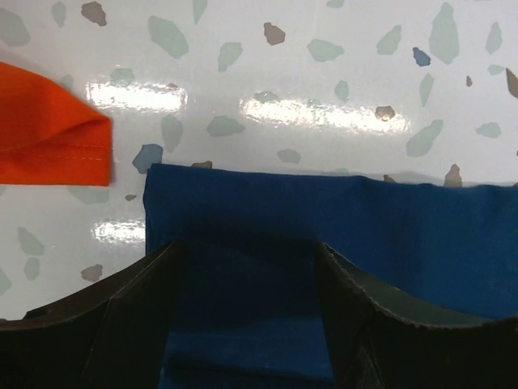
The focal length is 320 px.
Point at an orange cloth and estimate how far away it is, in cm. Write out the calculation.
Pixel: (54, 138)
Opposite edges: (54, 183), (56, 84)
Apparent size = sqrt((56 - 54)**2 + (183 - 84)**2) = 99 px
Actual size ~ 4.3 cm
Depth = focal length * actual size / apparent size = 320 * 4.3 / 99 = 13.9 cm
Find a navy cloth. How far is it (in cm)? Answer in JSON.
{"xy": [441, 243], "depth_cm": 16.6}
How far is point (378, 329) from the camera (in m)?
0.071
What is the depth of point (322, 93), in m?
0.151
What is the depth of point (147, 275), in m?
0.104
